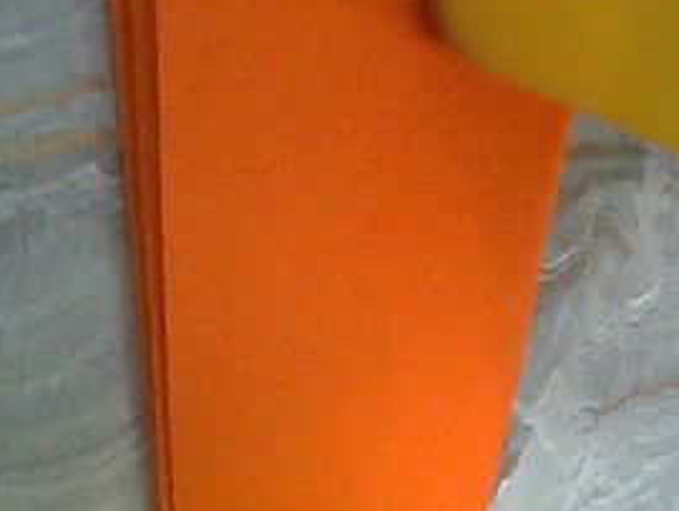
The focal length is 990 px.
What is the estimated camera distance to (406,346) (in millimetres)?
88

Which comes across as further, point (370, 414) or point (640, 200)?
point (640, 200)

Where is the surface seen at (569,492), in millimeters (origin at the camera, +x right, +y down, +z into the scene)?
(26, 27, 110)

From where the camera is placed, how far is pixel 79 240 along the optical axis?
0.229ft

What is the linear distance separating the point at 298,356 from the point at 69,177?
23 millimetres

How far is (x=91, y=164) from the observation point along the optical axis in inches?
2.75

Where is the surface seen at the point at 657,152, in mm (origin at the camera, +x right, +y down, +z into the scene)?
(38, -12, 116)

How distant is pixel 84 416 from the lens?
7.1 centimetres

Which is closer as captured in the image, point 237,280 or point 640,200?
point 237,280

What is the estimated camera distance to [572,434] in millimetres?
110

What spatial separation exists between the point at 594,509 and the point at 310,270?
0.055m

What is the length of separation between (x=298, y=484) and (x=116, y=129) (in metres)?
0.032

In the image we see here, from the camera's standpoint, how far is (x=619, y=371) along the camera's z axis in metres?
0.115

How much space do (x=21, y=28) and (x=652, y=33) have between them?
4.3 cm

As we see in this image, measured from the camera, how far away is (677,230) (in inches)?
4.74

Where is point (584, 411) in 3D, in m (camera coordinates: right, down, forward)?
(0.028, 0.018, 0.111)

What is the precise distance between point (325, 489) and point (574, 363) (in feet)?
0.125

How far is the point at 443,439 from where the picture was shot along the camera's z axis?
9.3cm

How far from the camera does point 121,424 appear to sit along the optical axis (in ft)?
0.239

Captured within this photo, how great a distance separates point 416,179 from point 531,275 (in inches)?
0.77
